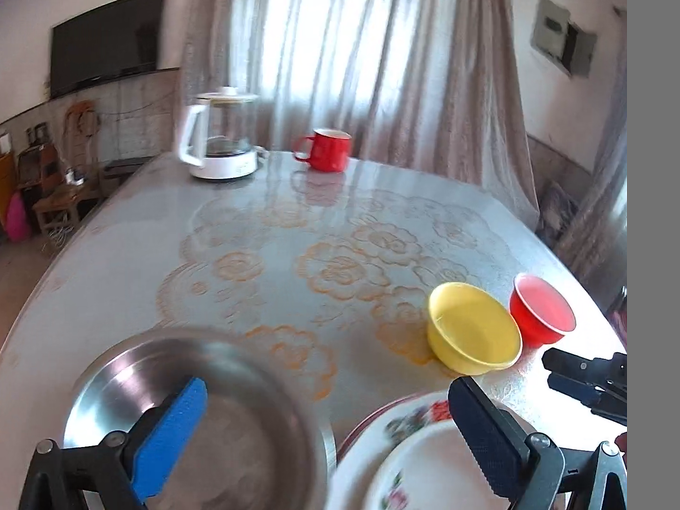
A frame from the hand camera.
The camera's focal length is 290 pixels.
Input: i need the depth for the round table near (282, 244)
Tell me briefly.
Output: Around 37.7 cm.
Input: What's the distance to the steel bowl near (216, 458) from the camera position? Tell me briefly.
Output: Roughly 15.7 cm.
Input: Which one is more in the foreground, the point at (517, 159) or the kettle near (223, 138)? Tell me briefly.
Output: The kettle near (223, 138).
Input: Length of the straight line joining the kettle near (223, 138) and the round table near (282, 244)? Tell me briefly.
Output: I'd say 25.9 cm.
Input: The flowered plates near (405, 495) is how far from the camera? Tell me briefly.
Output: Somewhere near 13.2 cm.
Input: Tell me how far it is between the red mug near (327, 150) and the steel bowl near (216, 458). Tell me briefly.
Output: Estimated: 57.5 cm.
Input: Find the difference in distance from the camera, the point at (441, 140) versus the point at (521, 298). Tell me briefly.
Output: It's 126.2 cm deeper.
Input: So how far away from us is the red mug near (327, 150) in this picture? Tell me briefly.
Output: Depth: 59.4 cm.
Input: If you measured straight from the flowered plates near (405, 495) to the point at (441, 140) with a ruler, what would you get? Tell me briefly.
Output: I get 179.3 cm.
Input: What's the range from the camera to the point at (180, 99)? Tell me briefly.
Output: Around 142.3 cm.
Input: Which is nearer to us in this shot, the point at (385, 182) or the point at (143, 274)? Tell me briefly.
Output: The point at (143, 274) is nearer the lens.
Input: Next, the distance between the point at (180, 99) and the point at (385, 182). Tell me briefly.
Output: roughly 145.3 cm
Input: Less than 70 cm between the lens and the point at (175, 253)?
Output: yes
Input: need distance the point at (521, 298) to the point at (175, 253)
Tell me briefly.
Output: Looks like 42.5 cm.
